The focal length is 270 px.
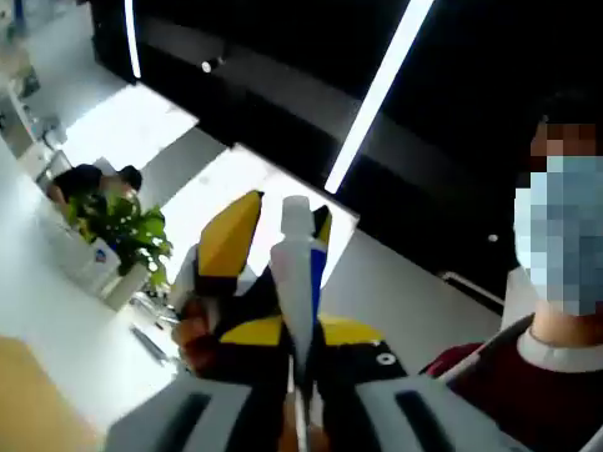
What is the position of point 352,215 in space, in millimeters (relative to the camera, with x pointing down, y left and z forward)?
(-124, -613, 3098)

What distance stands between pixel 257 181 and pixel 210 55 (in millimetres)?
1779

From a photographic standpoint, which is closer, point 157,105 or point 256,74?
point 256,74

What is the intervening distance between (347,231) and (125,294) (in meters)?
2.57

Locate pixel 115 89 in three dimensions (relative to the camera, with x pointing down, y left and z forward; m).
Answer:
(-2.319, 3.329, 3.279)

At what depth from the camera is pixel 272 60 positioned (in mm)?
2351

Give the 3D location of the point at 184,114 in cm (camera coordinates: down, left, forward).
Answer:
(-159.4, 172.6, 328.7)

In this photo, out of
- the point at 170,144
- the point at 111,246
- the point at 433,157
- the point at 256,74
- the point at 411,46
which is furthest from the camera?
the point at 170,144

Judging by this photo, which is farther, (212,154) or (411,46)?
(212,154)

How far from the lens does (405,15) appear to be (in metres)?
1.09

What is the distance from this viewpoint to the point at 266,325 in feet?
0.35

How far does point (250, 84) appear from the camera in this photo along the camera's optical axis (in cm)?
274.9

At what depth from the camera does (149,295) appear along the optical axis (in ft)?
3.78

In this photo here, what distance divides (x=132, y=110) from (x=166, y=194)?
1791mm

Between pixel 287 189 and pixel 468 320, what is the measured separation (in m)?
2.77

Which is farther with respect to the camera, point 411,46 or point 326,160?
point 326,160

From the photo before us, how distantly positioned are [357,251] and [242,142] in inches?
78.55

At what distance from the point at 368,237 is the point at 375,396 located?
3.01 meters

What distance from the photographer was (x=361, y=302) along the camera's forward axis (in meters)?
2.57

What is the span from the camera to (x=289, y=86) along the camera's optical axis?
2523mm

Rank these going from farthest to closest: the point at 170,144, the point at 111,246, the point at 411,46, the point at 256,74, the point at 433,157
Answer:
the point at 170,144, the point at 256,74, the point at 433,157, the point at 411,46, the point at 111,246

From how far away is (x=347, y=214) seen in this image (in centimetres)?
309.9

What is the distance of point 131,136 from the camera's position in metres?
2.92
